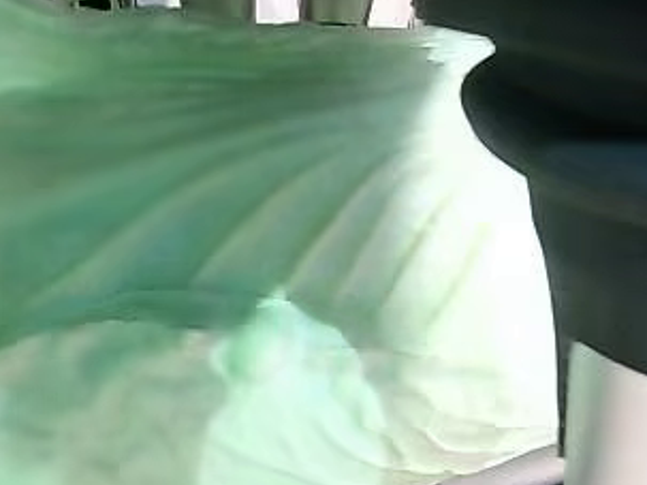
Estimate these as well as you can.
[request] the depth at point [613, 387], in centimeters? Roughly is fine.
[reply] 6cm.
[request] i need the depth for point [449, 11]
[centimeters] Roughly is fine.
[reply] 6cm or so.
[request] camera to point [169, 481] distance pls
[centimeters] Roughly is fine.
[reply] The camera is 10cm from point [169, 481].
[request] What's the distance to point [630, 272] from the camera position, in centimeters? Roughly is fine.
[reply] It's roughly 5cm from the lens.
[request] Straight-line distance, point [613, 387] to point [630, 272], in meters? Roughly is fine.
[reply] About 0.01m, straight-line.
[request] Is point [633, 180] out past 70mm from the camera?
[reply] nope
